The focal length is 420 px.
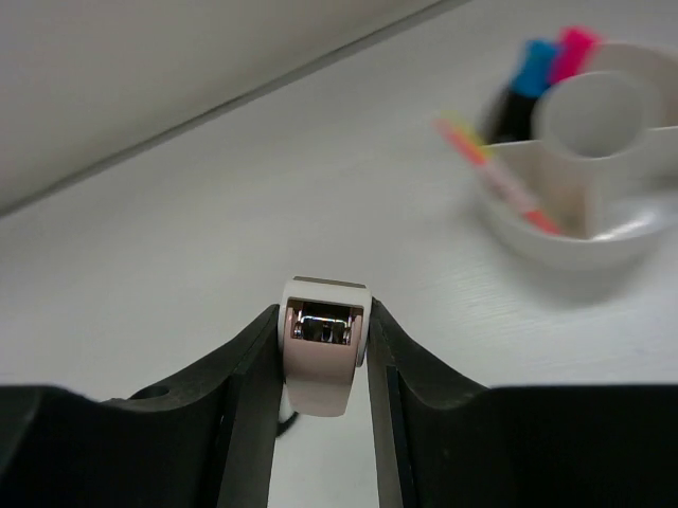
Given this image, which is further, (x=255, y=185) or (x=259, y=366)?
(x=255, y=185)

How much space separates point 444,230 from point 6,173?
2.167 ft

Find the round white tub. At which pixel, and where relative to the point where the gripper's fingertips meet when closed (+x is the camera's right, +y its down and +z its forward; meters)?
(593, 222), offset (0.173, -0.042, 0.126)

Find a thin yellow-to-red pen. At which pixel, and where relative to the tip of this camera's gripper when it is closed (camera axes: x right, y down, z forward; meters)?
(498, 175), offset (0.115, -0.076, 0.142)

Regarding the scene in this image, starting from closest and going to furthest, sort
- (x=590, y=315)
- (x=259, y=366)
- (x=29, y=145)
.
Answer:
(x=259, y=366) < (x=590, y=315) < (x=29, y=145)

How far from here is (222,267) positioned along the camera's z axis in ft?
1.56

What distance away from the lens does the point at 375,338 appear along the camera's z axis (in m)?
0.12

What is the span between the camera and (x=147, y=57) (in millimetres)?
485

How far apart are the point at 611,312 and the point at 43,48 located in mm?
614

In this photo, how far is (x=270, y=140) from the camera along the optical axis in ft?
1.66

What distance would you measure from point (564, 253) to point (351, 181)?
0.23 meters

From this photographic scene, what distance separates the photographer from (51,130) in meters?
0.56

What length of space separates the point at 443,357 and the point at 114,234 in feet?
1.51

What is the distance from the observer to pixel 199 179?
1.747ft

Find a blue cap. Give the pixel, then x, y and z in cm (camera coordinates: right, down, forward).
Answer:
(535, 64), at (13.6, -13.4, 28.9)

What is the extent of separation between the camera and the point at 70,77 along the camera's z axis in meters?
0.49

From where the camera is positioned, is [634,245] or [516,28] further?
[516,28]

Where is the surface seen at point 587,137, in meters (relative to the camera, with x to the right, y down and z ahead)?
(0.169, -0.082, 0.284)

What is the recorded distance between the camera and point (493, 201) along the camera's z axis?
0.957 feet

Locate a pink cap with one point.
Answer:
(575, 48)

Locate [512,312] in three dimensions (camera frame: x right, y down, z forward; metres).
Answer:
(0.142, 0.046, 0.346)
